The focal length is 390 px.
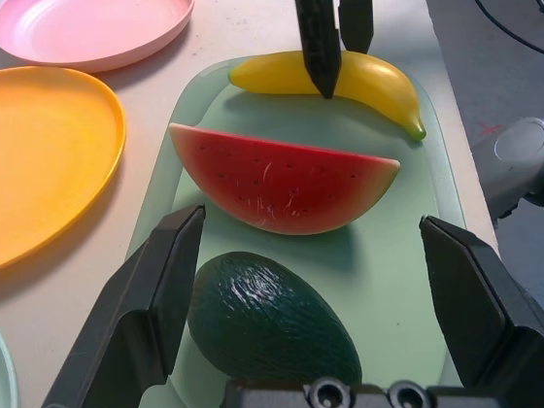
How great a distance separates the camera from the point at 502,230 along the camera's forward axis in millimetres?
983

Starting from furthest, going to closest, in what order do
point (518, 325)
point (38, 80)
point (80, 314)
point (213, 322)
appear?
point (38, 80) → point (80, 314) → point (213, 322) → point (518, 325)

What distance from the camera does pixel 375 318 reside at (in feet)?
0.663

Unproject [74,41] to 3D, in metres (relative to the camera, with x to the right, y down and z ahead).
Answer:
(-0.199, -0.164, 0.387)

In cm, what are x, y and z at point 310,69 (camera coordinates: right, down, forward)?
(2.8, -9.6, 27.3)

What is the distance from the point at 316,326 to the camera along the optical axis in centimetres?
15.7

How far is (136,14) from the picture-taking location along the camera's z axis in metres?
0.416

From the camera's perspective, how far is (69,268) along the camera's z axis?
236mm

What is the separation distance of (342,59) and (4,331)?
28.0cm

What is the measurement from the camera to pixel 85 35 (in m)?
0.394

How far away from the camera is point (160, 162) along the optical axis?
0.283m

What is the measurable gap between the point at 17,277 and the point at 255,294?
0.167 meters

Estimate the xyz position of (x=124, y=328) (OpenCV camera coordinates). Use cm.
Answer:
(-3.0, 2.5, 7.8)

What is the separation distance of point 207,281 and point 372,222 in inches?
4.63

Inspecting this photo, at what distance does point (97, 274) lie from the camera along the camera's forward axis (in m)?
0.231

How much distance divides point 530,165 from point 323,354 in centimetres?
39.3

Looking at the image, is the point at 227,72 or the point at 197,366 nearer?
the point at 197,366

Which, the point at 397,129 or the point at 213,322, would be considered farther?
the point at 397,129

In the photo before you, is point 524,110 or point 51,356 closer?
point 51,356

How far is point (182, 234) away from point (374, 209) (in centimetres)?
16.8

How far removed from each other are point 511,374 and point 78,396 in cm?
8.6

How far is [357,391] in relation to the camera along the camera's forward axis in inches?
2.37

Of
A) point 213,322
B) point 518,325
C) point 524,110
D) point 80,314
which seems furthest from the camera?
point 524,110
